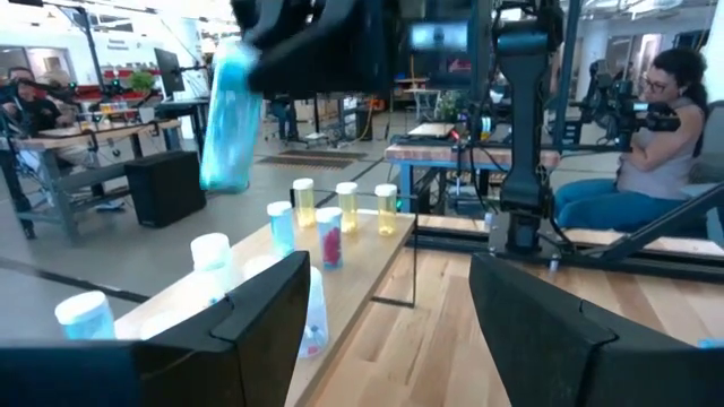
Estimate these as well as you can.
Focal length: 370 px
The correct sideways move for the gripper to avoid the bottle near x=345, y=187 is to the right.
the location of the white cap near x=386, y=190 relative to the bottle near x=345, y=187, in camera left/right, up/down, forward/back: 5.1 cm right, 0.5 cm down and 1.9 cm back
